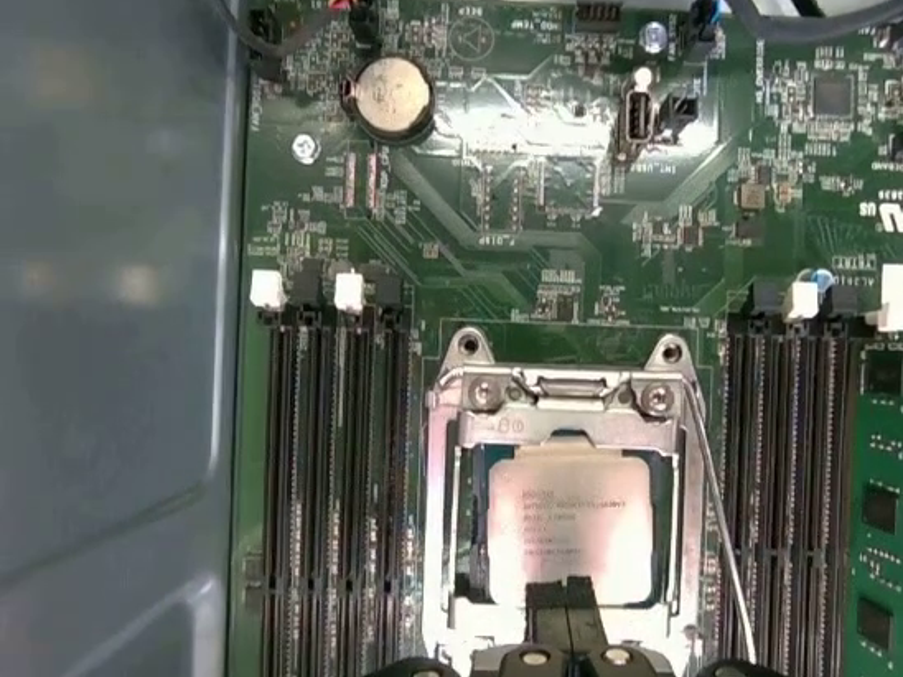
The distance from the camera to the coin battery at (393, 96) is 173 mm.
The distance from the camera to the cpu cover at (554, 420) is 173 mm.
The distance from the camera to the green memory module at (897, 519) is 160 mm.
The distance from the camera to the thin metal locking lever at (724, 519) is 179 mm.
